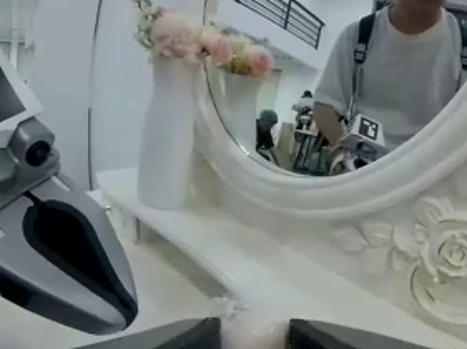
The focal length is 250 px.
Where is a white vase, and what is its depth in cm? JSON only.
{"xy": [165, 160], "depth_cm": 38.7}
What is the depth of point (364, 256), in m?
0.284
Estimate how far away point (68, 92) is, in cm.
87.2
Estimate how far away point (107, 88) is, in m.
0.867
